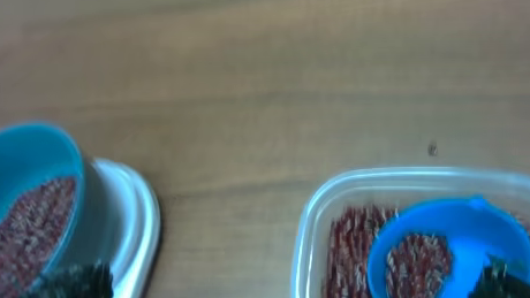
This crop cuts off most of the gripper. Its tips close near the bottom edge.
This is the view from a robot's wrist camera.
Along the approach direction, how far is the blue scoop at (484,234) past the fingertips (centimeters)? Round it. Estimated 12 centimeters.
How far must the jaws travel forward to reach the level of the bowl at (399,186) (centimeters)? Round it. 14 centimeters or so.
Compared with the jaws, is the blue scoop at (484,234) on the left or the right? Right, as far as I can tell.
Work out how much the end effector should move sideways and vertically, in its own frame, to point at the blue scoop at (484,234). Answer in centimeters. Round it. It's 12 centimeters right and 7 centimeters down.
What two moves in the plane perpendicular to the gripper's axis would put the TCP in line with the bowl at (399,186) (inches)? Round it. It's 3 inches right and 2 inches down.
